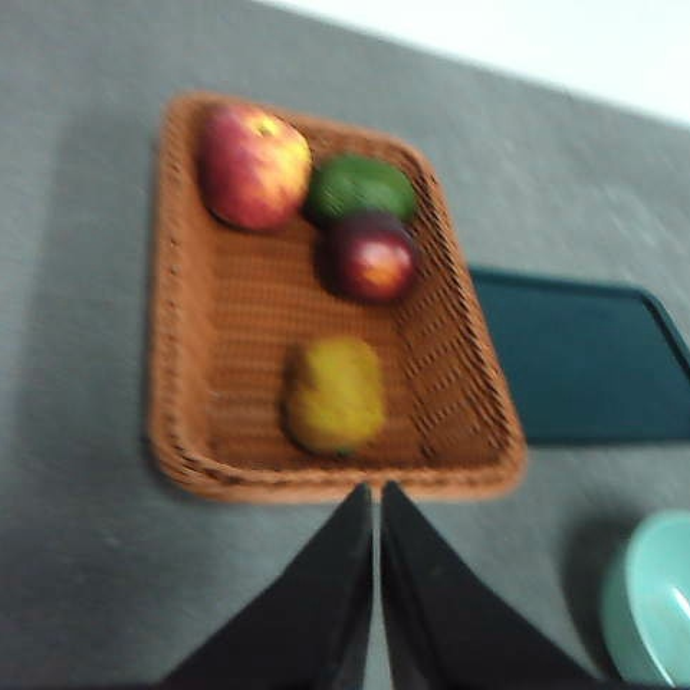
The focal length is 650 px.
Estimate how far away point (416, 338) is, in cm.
43.4
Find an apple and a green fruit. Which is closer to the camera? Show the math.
Apple: pixel (256, 158), depth ≈ 40.0 cm
Green fruit: pixel (352, 183), depth ≈ 44.5 cm
Compare the depths: 40.0 < 44.5
Closer to the camera: apple
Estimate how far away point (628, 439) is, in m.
0.484
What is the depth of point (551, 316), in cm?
54.2
